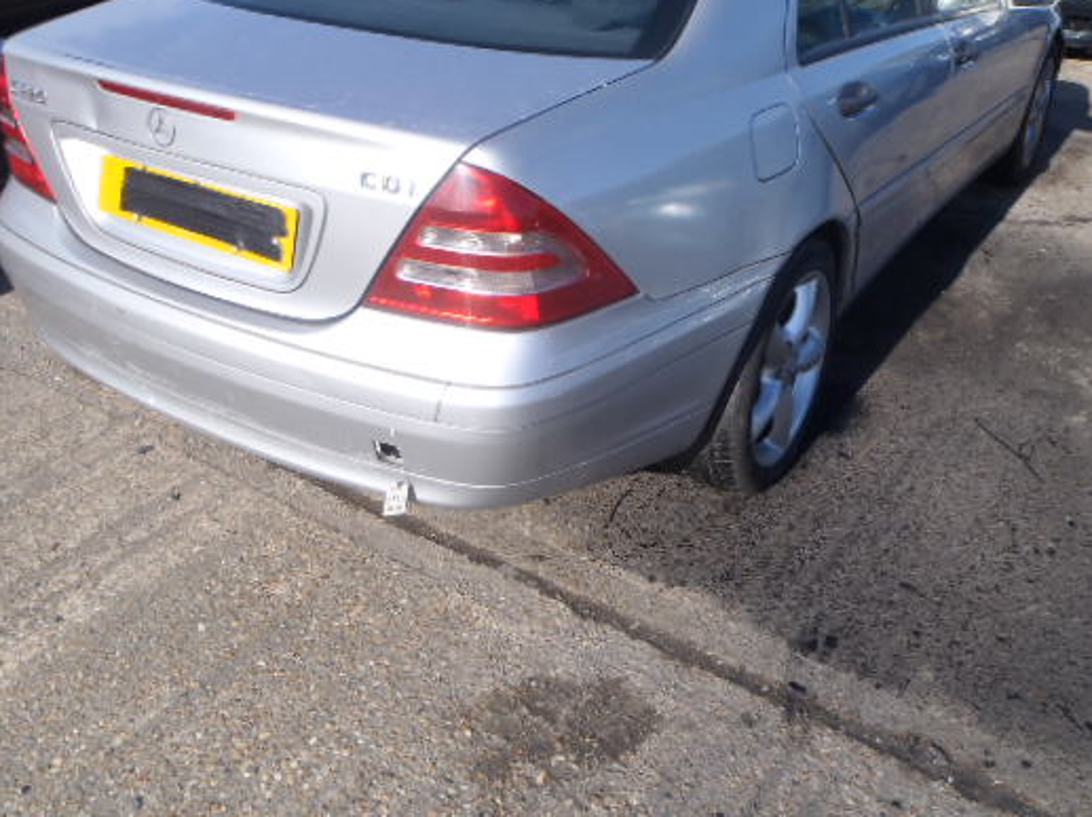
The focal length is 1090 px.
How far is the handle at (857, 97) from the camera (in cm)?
239.0
